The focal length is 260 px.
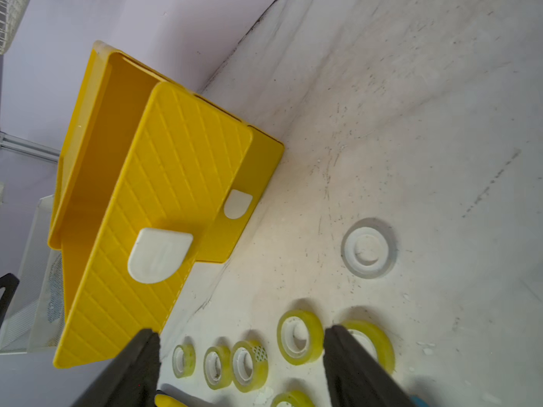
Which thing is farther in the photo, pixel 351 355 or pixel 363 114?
pixel 363 114

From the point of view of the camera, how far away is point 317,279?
28.5 cm

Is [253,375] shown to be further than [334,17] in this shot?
No

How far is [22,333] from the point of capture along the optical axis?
51.6 cm

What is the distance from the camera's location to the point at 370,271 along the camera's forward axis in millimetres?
246

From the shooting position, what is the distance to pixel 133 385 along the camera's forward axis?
7.5 cm

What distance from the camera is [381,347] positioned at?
0.222m

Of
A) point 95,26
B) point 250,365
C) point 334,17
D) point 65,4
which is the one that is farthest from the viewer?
point 95,26

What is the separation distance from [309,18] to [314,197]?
0.825ft

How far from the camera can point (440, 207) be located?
22.6cm

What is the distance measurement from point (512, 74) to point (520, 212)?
97 mm

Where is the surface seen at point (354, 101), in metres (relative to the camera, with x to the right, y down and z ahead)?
(0.089, -0.107, 0.298)

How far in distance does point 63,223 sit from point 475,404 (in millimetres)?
361

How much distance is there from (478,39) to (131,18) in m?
0.489

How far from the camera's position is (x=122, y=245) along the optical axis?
0.143m

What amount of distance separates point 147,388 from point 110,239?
0.081m

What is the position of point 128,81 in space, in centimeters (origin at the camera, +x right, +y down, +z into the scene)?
(-13.1, -10.4, 21.7)

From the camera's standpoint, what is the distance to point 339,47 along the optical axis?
0.328 m

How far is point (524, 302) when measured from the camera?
187 millimetres

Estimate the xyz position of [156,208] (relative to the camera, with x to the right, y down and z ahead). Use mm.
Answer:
(-68, 3, 145)

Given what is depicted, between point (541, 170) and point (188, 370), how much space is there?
1.457 feet

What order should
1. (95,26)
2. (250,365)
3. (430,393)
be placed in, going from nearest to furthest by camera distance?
(430,393) → (250,365) → (95,26)
